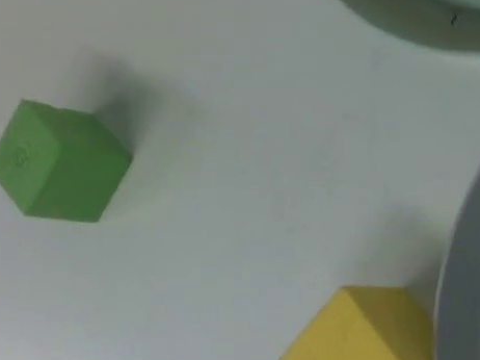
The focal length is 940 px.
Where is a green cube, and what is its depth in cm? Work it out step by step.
Position in the image: (59, 160)
Edge pixels: (3, 134), (114, 193)
Span in pixels = sqrt((114 - 3)^2 + (193 - 134)^2) = 126 px
Real span: about 4.9 cm
Depth = focal length * real span / span in pixels = 940 * 4.9 / 126 = 36.6 cm
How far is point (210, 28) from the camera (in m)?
0.370
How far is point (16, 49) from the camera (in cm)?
44.0
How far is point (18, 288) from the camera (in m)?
0.424
